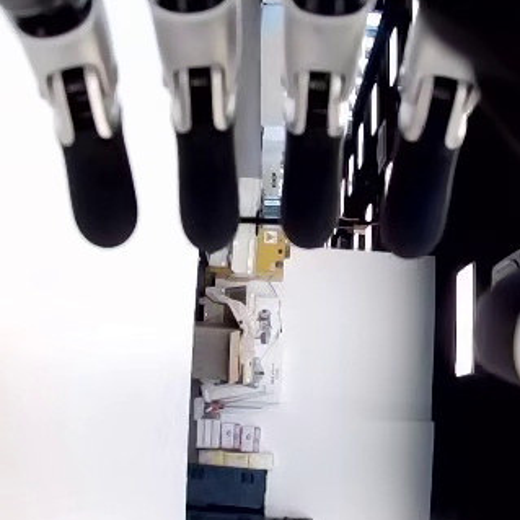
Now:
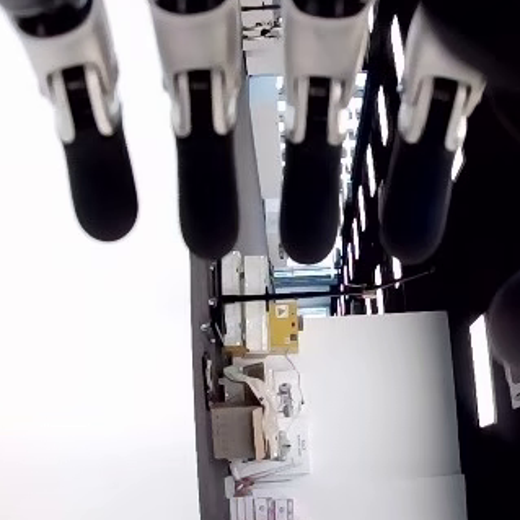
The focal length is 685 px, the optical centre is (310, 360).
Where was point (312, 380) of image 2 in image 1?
[292, 310]
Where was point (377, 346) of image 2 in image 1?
[361, 283]
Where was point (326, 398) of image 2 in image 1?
[305, 329]
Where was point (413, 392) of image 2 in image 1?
[392, 333]
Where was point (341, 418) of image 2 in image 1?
[318, 350]
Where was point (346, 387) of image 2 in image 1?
[326, 320]
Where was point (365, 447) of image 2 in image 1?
[339, 383]
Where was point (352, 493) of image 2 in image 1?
[321, 428]
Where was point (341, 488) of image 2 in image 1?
[310, 421]
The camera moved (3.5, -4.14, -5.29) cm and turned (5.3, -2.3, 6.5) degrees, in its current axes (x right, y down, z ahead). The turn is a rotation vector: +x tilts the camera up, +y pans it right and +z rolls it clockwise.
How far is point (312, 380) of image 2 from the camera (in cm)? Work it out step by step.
Match in image 1: (292, 310)
Lens distortion: small
Corrected for the turn = (292, 310) rotated by (-5.3, 2.3, -6.5) degrees = (318, 374)
Shift in x = 318 - 312 = 6 px, too small to triangulate
Depth ~ 416.2 cm
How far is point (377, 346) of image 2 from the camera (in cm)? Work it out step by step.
Match in image 1: (361, 283)
Lens distortion: small
Corrected for the turn = (361, 283) rotated by (-5.3, 2.3, -6.5) degrees = (383, 340)
Shift in x = 383 - 377 = 6 px, too small to triangulate
Depth ~ 426.0 cm
